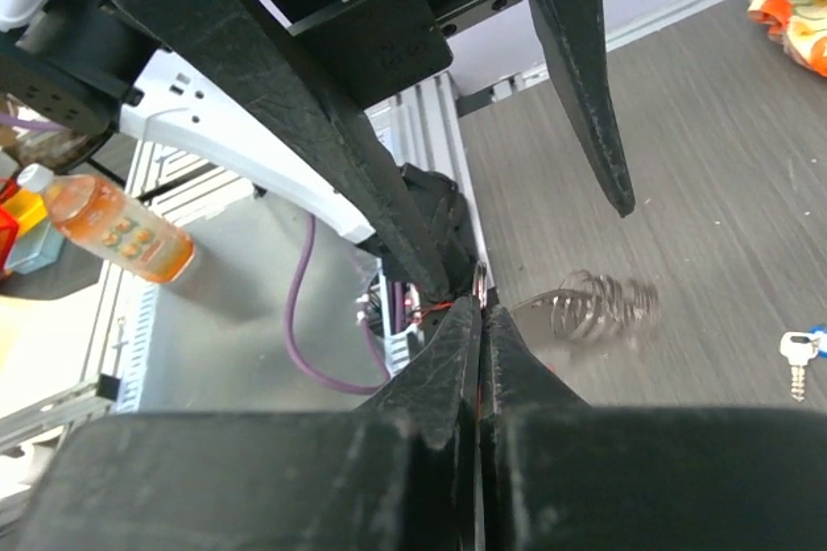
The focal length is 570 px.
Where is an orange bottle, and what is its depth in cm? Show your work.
Pixel: (98, 216)
Endpoints: (83, 248), (122, 191)
Apparent size = √((122 - 83)² + (248 - 191)²) = 69 px
True size ≈ 8.0 cm
Depth = focal length · true size / apparent size = 570 · 8.0 / 69 = 66.1 cm
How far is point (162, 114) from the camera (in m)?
0.385
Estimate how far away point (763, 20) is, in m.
0.571
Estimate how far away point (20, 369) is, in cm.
140.0
